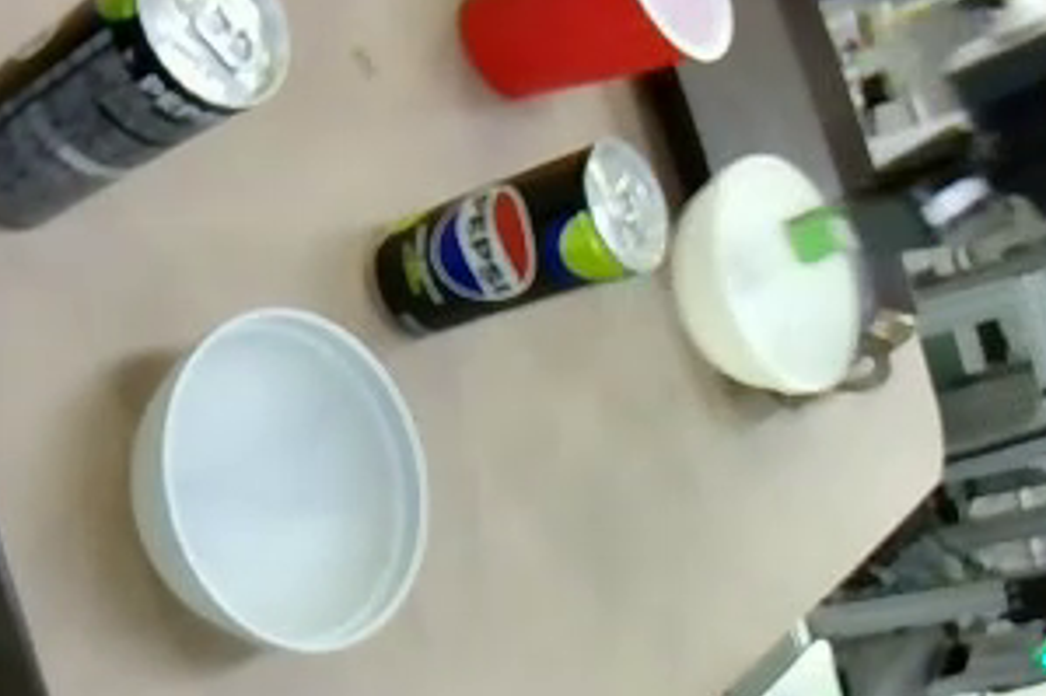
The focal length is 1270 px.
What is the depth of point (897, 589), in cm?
234.6
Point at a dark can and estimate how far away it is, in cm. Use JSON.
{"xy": [180, 43], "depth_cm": 32.7}
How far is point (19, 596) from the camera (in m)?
0.40
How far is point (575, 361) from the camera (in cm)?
63.4
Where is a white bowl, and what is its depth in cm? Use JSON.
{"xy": [281, 463], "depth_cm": 47.0}
